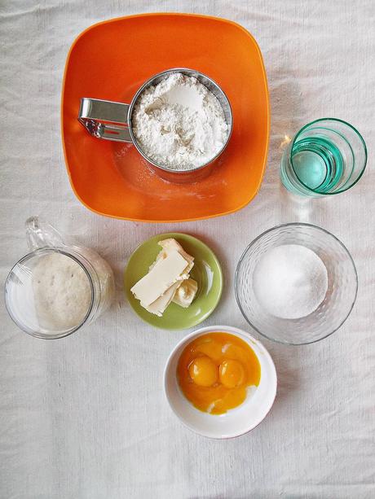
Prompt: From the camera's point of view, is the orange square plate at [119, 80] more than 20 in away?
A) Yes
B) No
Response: A

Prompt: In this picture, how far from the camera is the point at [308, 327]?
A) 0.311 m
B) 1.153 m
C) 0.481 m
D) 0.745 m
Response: D

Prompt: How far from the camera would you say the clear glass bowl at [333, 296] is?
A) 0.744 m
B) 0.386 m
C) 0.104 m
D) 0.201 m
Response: A

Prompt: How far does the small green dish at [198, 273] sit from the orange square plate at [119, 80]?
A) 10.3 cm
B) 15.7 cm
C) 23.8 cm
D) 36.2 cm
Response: C

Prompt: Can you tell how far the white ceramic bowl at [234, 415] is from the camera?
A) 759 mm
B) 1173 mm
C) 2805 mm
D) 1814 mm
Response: A

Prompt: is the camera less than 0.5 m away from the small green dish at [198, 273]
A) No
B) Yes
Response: A

